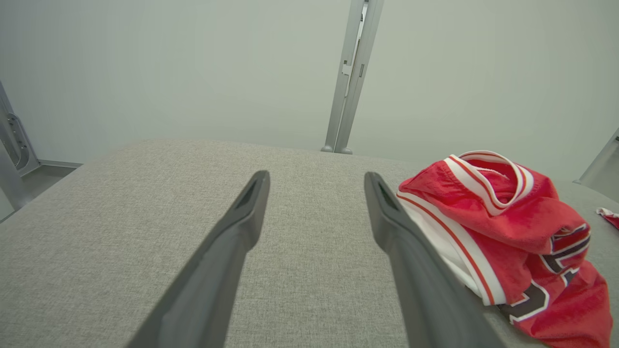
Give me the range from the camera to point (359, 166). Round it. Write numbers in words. Forty-two centimetres.
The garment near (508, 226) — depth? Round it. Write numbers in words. Nineteen centimetres.
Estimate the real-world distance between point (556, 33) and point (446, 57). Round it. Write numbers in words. Thirty-two centimetres.
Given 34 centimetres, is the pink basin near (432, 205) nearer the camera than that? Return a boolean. No pink basin in view.
